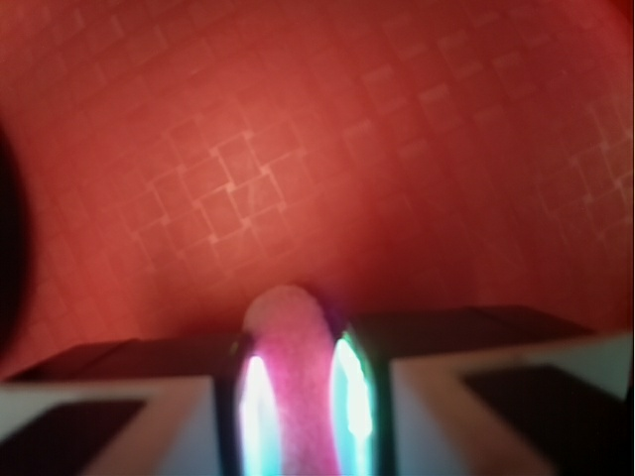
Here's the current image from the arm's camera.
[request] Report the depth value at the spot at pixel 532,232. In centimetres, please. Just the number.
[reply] 6.4
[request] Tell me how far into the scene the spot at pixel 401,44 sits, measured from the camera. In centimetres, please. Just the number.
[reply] 6.4
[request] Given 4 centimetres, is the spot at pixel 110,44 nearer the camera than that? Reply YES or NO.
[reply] NO
